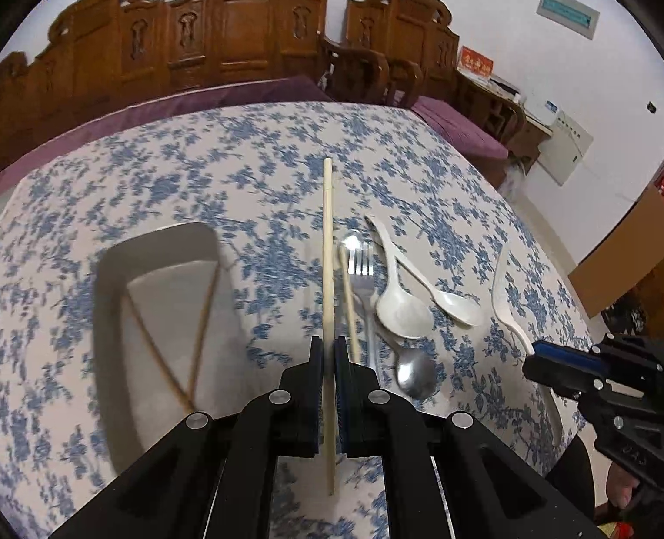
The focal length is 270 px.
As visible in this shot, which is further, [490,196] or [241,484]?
[490,196]

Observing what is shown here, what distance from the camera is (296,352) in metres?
0.218

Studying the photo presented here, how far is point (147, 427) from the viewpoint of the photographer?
0.150 metres

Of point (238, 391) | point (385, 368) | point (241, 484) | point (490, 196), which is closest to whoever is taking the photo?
point (241, 484)

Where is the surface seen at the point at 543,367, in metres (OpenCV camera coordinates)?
(0.118, 0.053, 0.106)

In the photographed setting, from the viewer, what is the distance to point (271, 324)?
22.9 cm

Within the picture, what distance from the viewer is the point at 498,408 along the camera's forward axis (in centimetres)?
21.3

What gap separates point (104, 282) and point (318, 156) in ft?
1.124

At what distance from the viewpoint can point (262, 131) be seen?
1.376 feet

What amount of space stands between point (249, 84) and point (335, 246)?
98.3 cm

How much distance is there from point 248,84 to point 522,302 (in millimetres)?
1143

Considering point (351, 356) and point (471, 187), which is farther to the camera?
point (471, 187)

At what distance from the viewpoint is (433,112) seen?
95.8cm

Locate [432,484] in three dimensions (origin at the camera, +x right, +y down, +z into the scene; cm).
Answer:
(2.3, 4.8, 4.3)

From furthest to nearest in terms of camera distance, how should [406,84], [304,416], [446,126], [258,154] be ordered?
[446,126], [406,84], [258,154], [304,416]

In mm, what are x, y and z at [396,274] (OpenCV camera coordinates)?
(66, 5, 269)

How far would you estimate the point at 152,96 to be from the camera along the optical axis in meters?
0.752

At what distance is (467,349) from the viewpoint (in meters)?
0.248

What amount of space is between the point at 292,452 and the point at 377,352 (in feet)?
0.576

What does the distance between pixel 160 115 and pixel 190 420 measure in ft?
3.191

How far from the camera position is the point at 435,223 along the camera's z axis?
0.354 metres

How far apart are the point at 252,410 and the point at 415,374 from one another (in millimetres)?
188
